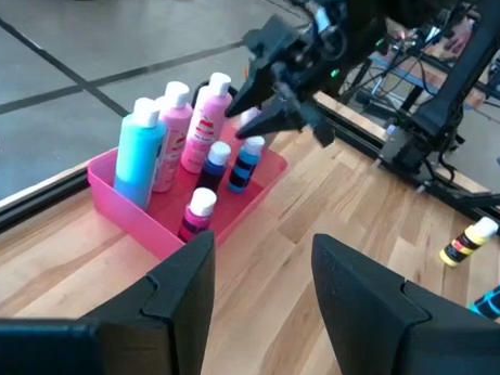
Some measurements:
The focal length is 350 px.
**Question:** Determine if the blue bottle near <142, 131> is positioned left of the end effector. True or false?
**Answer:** true

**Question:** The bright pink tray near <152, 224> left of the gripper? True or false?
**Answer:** true

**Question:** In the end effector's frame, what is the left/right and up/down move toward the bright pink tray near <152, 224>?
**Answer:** Move the gripper 10.4 centimeters left and 11.7 centimeters down.

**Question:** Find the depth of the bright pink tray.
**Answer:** I'd estimate 40.5 centimeters.

